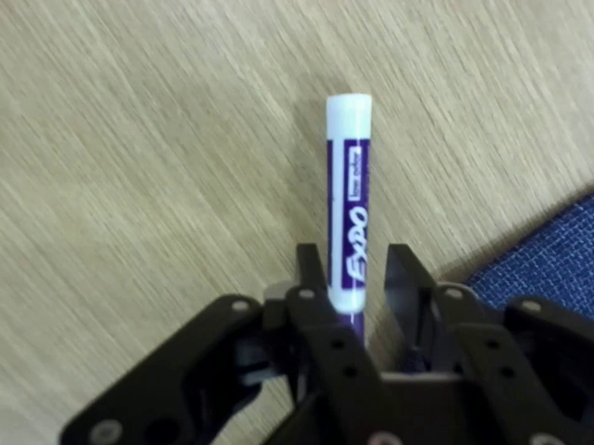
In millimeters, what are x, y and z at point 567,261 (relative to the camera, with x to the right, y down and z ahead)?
(120, 18, 210)

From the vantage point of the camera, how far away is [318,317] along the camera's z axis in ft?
0.381

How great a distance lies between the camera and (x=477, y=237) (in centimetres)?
21.4

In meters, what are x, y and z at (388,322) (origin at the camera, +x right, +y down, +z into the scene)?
(0.044, 0.049, 0.224)

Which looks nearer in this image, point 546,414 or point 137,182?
point 546,414

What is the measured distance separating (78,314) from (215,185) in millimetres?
96

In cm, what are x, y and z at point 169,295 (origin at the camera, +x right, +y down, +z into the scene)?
(-6.2, 3.6, 21.7)

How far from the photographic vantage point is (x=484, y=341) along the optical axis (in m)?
0.101

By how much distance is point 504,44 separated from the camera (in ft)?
0.633

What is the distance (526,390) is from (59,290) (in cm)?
20.4

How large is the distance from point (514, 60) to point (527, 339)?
0.416 feet

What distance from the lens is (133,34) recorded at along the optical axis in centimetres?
18.7

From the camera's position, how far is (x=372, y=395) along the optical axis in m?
0.081

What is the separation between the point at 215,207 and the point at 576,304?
17.1 centimetres

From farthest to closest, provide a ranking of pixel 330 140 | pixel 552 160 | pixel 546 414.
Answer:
1. pixel 552 160
2. pixel 330 140
3. pixel 546 414

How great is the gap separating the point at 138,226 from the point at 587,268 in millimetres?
204

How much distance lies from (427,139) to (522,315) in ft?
0.334

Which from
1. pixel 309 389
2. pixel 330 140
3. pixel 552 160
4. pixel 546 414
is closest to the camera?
pixel 546 414

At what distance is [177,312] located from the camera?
0.219m

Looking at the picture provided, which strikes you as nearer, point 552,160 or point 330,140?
point 330,140

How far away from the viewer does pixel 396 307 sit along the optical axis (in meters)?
0.159

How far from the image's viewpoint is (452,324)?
110 millimetres
